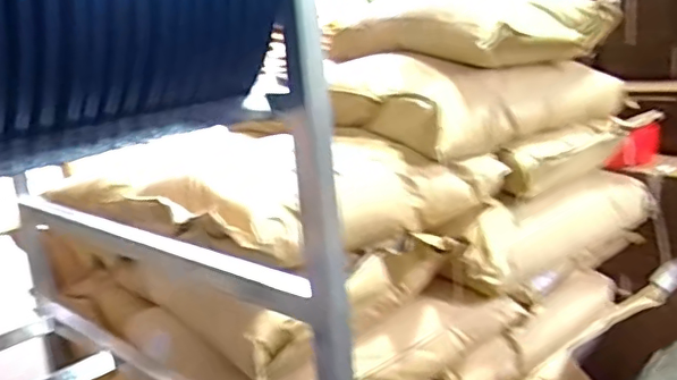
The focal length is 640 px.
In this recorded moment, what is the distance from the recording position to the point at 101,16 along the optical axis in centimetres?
61.1

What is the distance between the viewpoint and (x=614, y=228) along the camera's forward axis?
1513mm

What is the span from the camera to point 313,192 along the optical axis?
598 mm

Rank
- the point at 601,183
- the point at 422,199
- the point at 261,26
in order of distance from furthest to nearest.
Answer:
the point at 601,183 → the point at 422,199 → the point at 261,26

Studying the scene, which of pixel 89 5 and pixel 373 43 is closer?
pixel 89 5

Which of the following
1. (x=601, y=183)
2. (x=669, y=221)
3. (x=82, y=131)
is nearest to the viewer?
(x=82, y=131)

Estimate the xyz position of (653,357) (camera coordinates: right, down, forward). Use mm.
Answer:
(492, 261, 1030)

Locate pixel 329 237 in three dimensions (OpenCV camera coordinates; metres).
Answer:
(-0.009, 0.045, 0.612)

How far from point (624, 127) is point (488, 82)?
37.8 centimetres

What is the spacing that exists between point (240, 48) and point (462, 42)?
770mm

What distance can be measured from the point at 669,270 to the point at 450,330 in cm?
39.0

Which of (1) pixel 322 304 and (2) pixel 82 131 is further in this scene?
(1) pixel 322 304

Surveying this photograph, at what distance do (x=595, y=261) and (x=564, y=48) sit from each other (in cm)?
53.3

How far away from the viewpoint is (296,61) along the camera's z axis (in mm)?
569

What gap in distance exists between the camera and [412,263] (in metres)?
1.141

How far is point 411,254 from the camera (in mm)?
1129

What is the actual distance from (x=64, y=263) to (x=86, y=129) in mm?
1240

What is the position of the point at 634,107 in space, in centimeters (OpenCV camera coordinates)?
(67.4, -18.9, 147.3)

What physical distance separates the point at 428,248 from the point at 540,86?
45.6 cm

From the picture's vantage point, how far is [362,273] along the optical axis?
1.128m

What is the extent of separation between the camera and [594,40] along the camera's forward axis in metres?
1.398

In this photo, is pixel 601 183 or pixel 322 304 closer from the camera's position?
pixel 322 304

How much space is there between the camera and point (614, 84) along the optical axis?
4.815 feet
